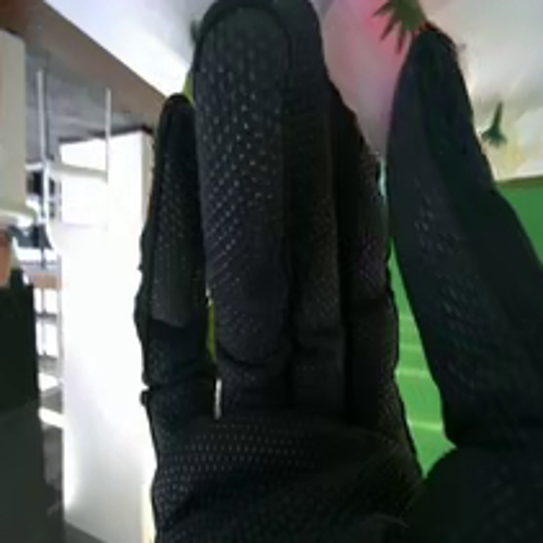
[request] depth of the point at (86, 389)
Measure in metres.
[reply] The camera is 2.97 metres from the point at (86, 389).
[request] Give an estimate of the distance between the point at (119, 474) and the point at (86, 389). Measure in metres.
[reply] About 0.60 metres.
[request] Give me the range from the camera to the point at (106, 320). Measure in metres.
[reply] The point at (106, 320) sits about 2.90 metres away.
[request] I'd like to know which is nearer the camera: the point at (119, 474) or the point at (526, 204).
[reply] That would be the point at (526, 204).
